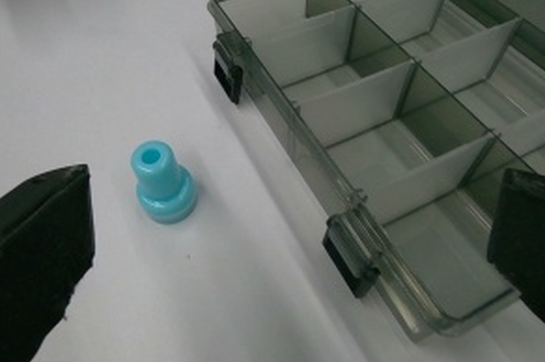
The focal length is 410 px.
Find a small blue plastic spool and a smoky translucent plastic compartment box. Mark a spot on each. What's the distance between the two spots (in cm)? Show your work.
Small blue plastic spool: pixel (167, 183), depth ≈ 17.1 cm
Smoky translucent plastic compartment box: pixel (413, 81), depth ≈ 19.1 cm
Difference across the image ≈ 12.1 cm
Depth difference = 19.1 - 17.1 = 2.0 cm
Distance = √(difference across the image² + depth difference²) = √(12.1² + 2.0²) = 12.3 cm
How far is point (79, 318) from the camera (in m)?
0.17
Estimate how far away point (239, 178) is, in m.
0.20
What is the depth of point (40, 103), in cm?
24.0
